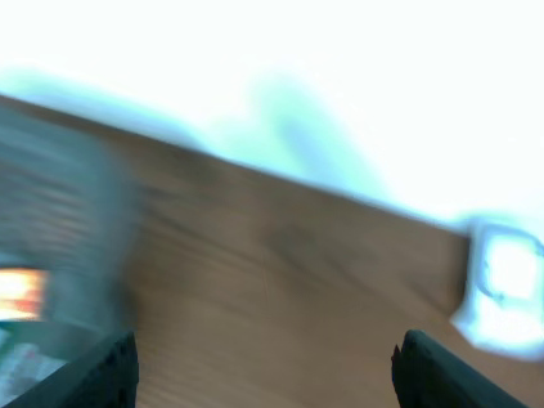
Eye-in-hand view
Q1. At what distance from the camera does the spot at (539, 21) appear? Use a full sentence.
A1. In this image, the depth of the spot at (539, 21) is roughly 35.4cm.

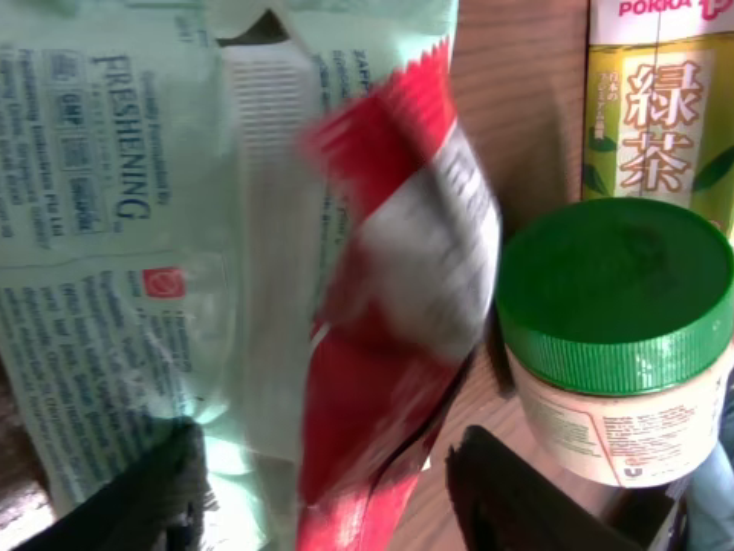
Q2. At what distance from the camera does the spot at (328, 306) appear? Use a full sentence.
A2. In this image, the depth of the spot at (328, 306) is roughly 9.7cm.

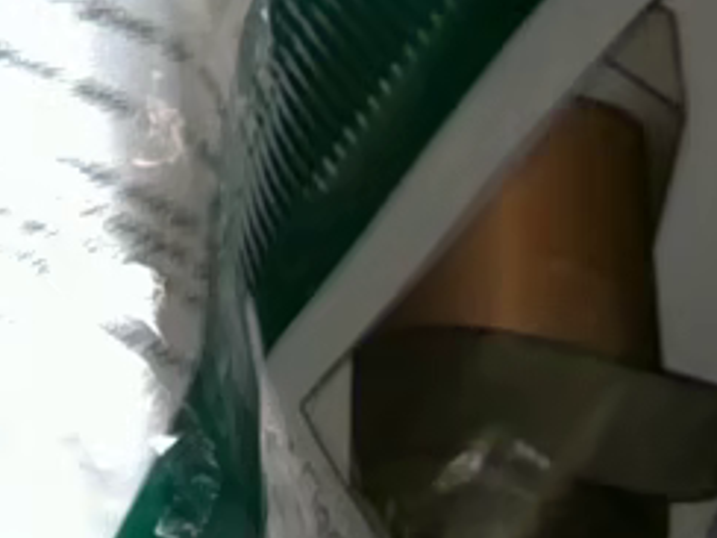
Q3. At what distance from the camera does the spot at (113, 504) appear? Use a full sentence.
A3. In this image, the depth of the spot at (113, 504) is roughly 10.7cm.

